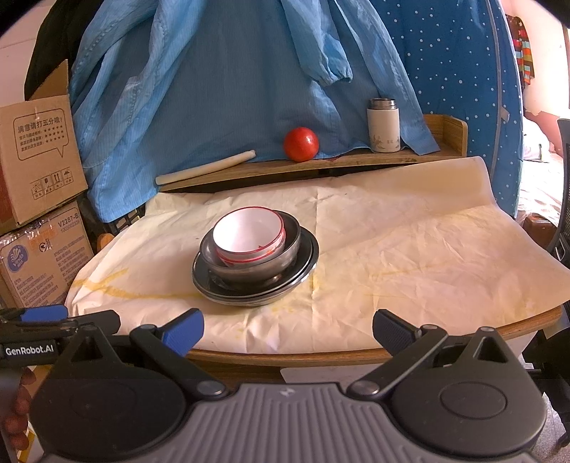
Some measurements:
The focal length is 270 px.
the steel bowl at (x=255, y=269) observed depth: 28.6 cm
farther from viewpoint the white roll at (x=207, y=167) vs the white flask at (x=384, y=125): the white roll
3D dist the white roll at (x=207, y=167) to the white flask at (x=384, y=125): 38.7 cm
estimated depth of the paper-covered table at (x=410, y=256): 33.2 cm
